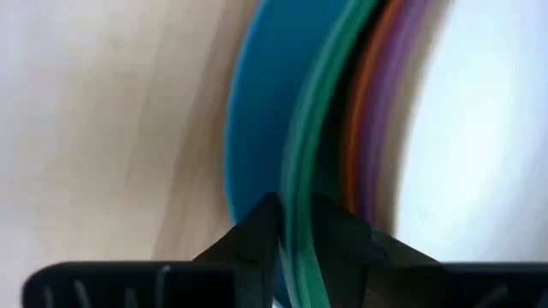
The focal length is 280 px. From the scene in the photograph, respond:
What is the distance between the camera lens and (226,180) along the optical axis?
4.53 inches

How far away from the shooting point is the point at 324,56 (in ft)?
0.34

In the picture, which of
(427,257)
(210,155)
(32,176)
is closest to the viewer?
(427,257)

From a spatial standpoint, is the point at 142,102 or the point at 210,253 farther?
the point at 142,102

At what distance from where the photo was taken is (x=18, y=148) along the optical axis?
95 millimetres

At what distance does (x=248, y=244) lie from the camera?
0.214 feet

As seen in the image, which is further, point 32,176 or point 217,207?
point 217,207

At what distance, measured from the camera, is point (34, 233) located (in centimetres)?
10.2

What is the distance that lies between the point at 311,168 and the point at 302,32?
5.4 centimetres

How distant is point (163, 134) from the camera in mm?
117

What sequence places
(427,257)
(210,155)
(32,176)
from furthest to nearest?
(210,155), (32,176), (427,257)

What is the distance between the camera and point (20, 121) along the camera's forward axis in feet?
0.31

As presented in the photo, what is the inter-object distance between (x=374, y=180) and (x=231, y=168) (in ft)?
0.19

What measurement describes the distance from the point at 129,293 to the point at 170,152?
3.55 inches

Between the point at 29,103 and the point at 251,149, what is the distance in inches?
3.08

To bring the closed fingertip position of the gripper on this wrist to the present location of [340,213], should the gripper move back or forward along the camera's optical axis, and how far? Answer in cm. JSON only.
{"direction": "back", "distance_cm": 2.4}

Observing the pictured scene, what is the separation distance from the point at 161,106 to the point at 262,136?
1.72 inches

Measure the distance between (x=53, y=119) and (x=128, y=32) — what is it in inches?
1.64

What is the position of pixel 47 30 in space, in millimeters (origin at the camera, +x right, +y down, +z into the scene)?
(-76, -42, 92)

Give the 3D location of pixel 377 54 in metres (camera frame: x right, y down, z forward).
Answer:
(0.040, -0.039, 0.106)

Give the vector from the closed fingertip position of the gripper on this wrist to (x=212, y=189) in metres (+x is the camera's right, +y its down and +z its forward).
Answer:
(-0.039, -0.002, 0.023)

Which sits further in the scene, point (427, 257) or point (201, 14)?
point (201, 14)

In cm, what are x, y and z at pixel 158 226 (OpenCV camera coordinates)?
(-5.1, 3.2, 12.4)

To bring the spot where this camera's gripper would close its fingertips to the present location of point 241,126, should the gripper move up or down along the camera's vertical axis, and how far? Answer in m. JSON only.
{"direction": "up", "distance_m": 0.030}

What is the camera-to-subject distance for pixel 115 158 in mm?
110

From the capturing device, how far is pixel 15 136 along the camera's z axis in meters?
0.09

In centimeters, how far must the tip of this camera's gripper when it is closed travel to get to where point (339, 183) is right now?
1.9
